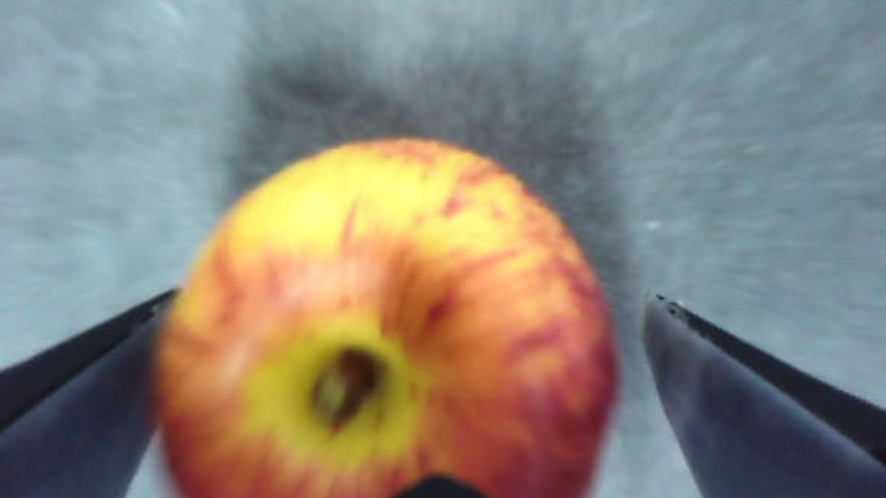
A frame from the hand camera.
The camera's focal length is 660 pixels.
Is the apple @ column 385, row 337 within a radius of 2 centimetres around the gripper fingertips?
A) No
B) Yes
A

